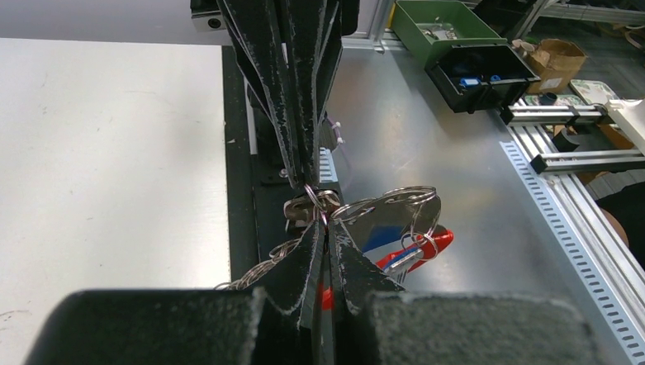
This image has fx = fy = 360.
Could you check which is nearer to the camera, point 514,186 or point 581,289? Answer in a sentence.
That's point 581,289.

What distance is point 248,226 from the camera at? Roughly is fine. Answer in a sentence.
I'd estimate 48 centimetres.

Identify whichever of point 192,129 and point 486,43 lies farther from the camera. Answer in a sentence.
Point 486,43 sits farther back.

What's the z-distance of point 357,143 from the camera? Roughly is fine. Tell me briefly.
Close to 60 centimetres.

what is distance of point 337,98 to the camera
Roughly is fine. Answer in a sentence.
I'd say 66 centimetres.

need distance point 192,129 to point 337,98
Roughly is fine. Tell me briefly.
Approximately 26 centimetres.

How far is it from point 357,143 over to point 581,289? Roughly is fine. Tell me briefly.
Estimated: 40 centimetres.

